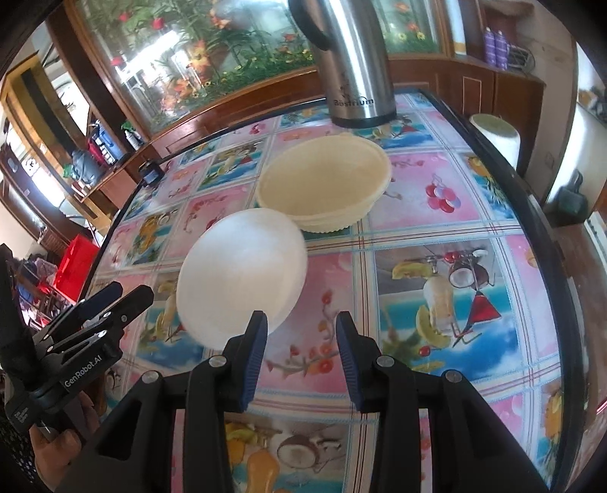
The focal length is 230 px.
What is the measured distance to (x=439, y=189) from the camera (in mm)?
227

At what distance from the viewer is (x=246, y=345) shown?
8.8 centimetres

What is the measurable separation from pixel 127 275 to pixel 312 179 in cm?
35.1

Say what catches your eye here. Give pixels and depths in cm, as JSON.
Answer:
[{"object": "white bowl", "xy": [243, 273], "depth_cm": 23.5}, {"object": "steel thermos", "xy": [353, 65], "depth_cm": 25.8}, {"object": "patterned table", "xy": [436, 235], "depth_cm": 19.9}]

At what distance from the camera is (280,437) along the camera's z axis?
14.5cm

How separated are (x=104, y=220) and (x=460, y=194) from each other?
8.406 feet

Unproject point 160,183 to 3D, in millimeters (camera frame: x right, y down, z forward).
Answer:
(-365, -190, 506)

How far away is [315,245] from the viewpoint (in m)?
0.24

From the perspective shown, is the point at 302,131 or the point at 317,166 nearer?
the point at 317,166

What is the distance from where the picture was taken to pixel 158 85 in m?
0.89

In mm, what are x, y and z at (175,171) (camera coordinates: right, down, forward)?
(-319, -217, 505)

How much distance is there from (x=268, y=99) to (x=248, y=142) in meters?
0.78

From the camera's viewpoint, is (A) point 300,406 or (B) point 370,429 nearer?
(B) point 370,429

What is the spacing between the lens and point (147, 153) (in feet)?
3.87

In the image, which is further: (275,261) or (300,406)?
(275,261)

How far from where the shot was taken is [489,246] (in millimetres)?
172

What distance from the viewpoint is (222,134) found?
52.4 centimetres

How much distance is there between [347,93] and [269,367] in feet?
1.27
